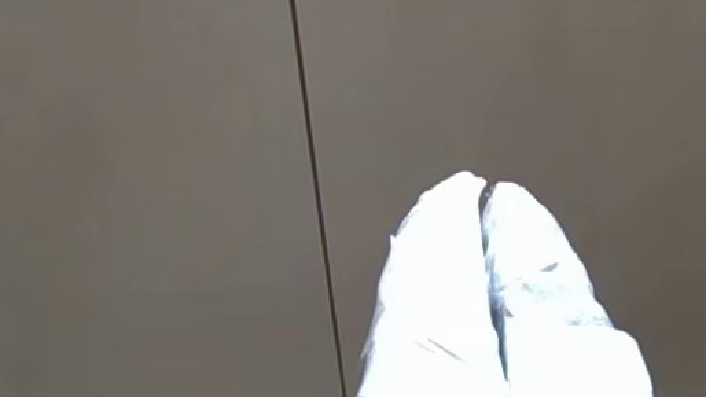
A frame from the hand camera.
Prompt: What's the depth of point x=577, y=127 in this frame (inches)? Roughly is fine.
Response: About 32 in from the camera.

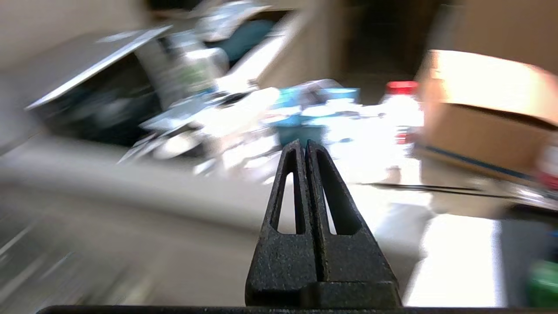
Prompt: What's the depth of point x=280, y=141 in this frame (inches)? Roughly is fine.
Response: About 30 in from the camera.

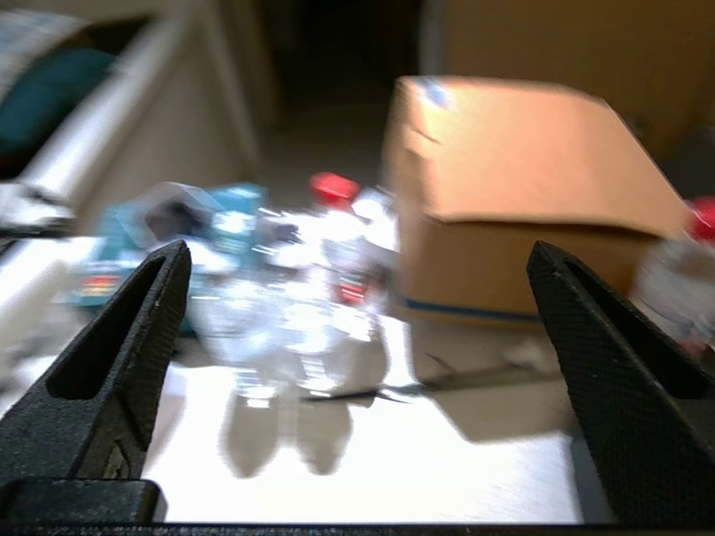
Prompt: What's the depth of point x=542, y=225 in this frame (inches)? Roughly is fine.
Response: About 18 in from the camera.

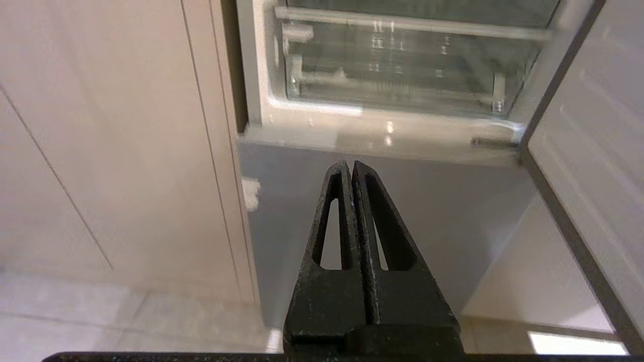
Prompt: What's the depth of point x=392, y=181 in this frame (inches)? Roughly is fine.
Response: About 28 in from the camera.

